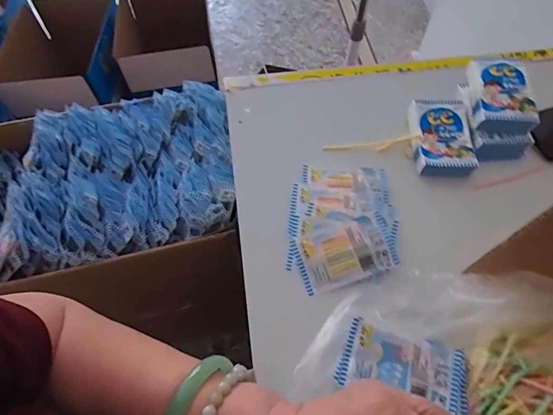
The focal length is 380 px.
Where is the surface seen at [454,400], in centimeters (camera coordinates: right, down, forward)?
(16.1, 17.5, 34.6)

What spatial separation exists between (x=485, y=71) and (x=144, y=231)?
511mm

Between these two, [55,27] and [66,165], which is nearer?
[66,165]

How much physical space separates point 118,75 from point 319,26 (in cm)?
104.1

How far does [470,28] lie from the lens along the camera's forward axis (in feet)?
4.073

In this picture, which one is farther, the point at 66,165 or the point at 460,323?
the point at 66,165

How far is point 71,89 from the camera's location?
2.842ft

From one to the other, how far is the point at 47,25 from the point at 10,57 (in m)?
0.167

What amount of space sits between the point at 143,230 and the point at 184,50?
1.625 feet

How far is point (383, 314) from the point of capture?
1.297 feet

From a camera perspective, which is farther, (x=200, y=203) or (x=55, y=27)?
(x=55, y=27)

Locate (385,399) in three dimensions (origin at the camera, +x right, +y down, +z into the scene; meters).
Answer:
(0.068, 0.120, 0.238)

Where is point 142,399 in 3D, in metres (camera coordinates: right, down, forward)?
(-0.098, 0.141, 0.280)

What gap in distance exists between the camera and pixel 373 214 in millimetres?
422

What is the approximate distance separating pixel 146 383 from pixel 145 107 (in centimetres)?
50.3

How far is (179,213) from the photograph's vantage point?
1.830 ft

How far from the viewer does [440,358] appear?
1.185 ft

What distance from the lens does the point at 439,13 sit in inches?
49.43

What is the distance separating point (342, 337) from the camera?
0.372 meters

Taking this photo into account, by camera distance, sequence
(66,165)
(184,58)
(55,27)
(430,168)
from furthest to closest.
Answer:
(55,27) > (184,58) > (66,165) > (430,168)

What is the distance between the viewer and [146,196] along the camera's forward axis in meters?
0.575

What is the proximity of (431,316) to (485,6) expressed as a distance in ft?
3.903

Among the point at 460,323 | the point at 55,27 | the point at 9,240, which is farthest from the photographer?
the point at 55,27
